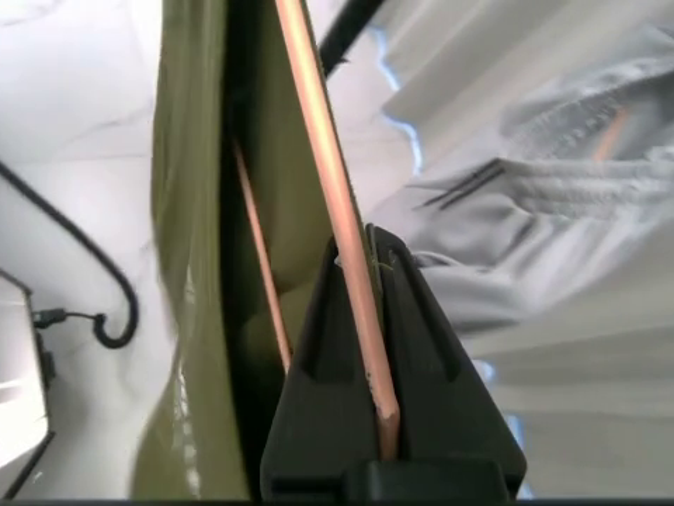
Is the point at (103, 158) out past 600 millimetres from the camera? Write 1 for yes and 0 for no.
1
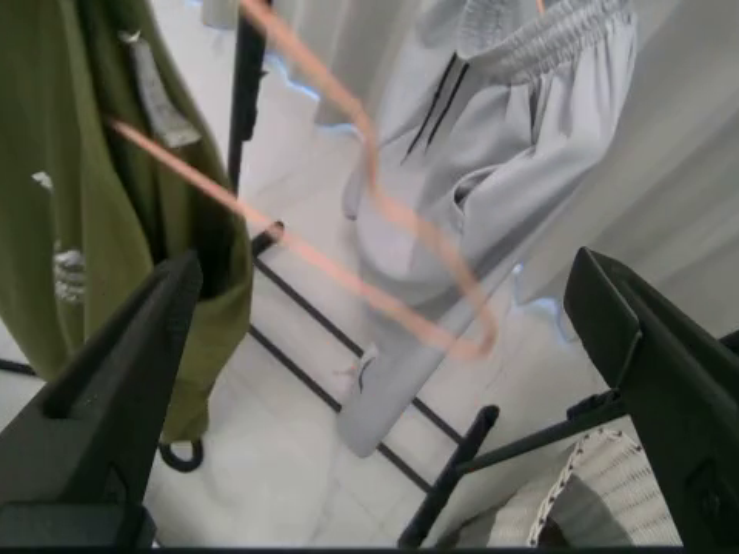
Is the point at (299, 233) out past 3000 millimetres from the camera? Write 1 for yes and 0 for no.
0
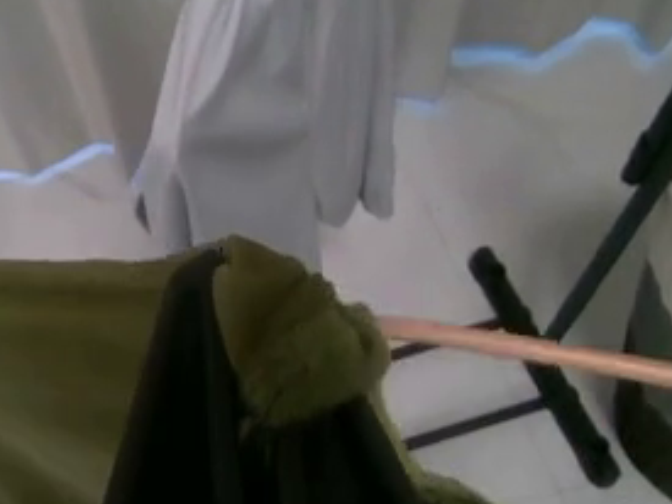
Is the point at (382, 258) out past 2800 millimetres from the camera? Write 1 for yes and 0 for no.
0
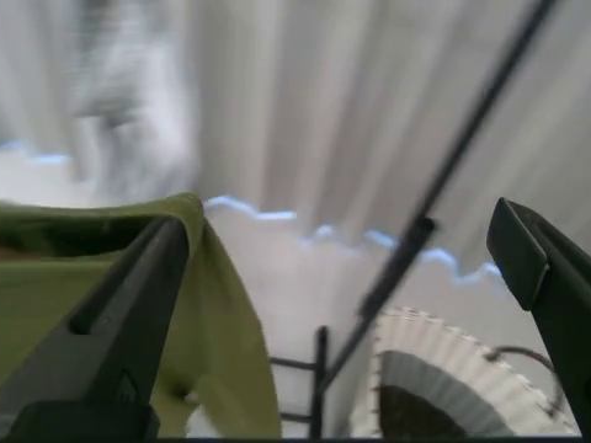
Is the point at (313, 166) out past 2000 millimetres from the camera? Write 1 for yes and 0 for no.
0
